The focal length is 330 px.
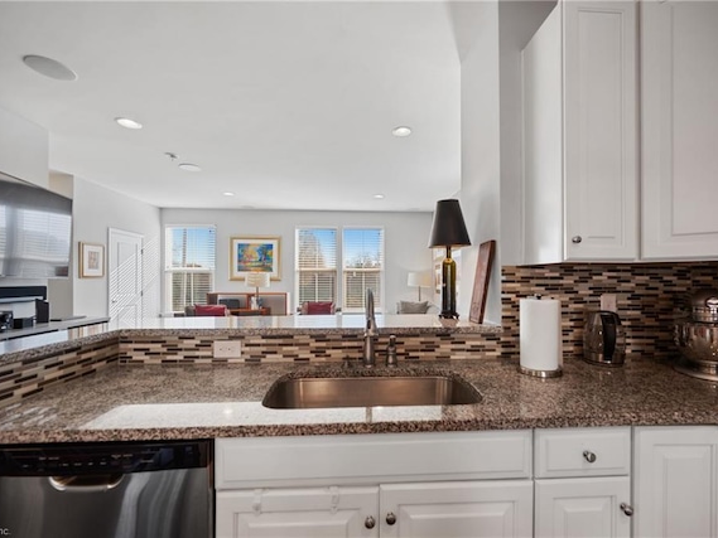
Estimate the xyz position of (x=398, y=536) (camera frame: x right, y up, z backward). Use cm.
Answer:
(11, -74, -91)

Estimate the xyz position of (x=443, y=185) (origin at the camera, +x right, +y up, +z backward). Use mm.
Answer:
(1246, 1217, -4800)

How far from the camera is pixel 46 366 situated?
116 centimetres

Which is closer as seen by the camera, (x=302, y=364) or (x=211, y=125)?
(x=302, y=364)

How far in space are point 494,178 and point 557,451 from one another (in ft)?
3.76

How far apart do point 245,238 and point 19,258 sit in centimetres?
406

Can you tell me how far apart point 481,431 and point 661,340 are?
48.6 inches

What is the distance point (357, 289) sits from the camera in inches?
271

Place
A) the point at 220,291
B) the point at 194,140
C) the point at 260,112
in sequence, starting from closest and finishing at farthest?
the point at 260,112, the point at 194,140, the point at 220,291

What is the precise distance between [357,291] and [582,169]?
19.2ft

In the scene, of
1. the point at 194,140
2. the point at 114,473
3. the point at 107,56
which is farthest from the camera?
the point at 194,140

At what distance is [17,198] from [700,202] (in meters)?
4.04

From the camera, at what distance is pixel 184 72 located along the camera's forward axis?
2.18 m

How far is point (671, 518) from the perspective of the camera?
92cm

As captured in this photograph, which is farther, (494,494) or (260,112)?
(260,112)

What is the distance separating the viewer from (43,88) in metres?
2.41

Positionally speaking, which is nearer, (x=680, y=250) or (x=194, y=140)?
(x=680, y=250)

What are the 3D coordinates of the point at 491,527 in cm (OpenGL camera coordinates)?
(37, -72, -91)

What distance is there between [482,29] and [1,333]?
12.7 feet

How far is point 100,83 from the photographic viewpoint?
7.61 ft

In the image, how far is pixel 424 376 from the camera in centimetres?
138

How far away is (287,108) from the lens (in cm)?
265

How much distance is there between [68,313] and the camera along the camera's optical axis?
4385 millimetres
